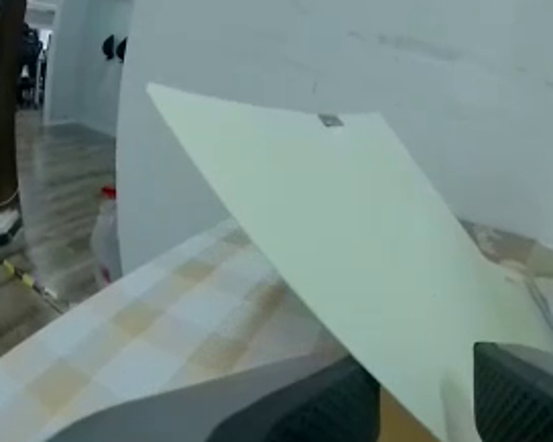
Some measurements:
> Any idea how far the spot at pixel (537, 292) is from the spot at pixel (503, 245)?
A. 8.9 inches
B. 4.2 inches
C. 6.1 inches
D. 13.0 inches
C.
> How far from the camera would you say the spot at pixel (175, 218) is?
A. 32.4 inches
B. 17.5 inches
A.
> Tell me the distance between the camera and the spot at pixel (202, 29).
A. 25.0 inches
B. 47.7 inches
A.
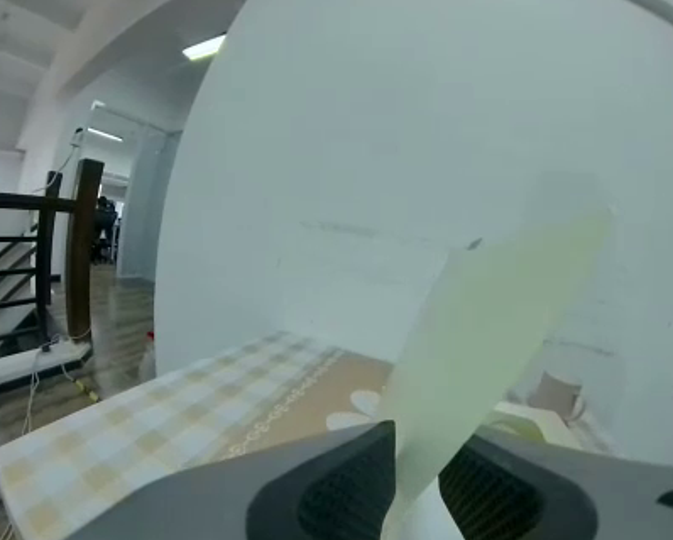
> Any idea how far the spot at pixel (514, 173) is from the spot at pixel (198, 229)?
A. 6.2 inches
B. 19.5 inches
C. 34.5 inches
D. 11.0 inches
C.
> How far from the camera would you say the spot at pixel (514, 173) is?
A. 35.9 inches
B. 72.1 inches
C. 17.9 inches
D. 144.9 inches
C.
> Tell me the distance between the camera and the spot at pixel (638, 212).
A. 12.8 inches
B. 6.1 inches
C. 1.4 inches
D. 2.9 inches
A.
